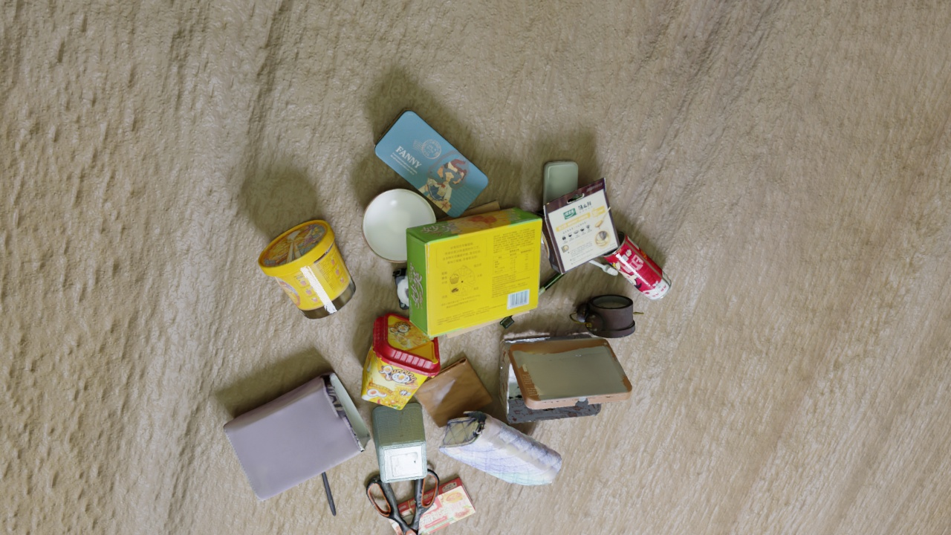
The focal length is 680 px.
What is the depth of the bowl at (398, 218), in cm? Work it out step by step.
Endpoints: (418, 194), (374, 253)
Actual span ~ 11.4 cm
Span in the image = sqrt((418 - 374)**2 + (253 - 194)**2) = 74 px
Distance from the camera = focal length * actual span / span in the image = 680 * 11.4 / 74 = 104.8 cm
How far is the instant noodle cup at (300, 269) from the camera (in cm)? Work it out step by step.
Endpoints: (285, 231), (335, 312)
Actual span ~ 14.5 cm
Span in the image = sqrt((335 - 285)**2 + (312 - 231)**2) = 95 px
Distance from the camera = focal length * actual span / span in the image = 680 * 14.5 / 95 = 103.8 cm
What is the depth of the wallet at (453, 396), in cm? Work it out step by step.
Endpoints: (426, 410), (479, 376)
Actual span ~ 11.2 cm
Span in the image = sqrt((479 - 426)**2 + (410 - 376)**2) = 63 px
Distance from the camera = focal length * actual span / span in the image = 680 * 11.2 / 63 = 120.9 cm
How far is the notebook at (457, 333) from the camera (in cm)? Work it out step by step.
Endpoints: (489, 202), (470, 332)
Actual span ~ 22.0 cm
Span in the image = sqrt((489 - 470)**2 + (332 - 202)**2) = 131 px
Distance from the camera = focal length * actual span / span in the image = 680 * 22.0 / 131 = 114.2 cm
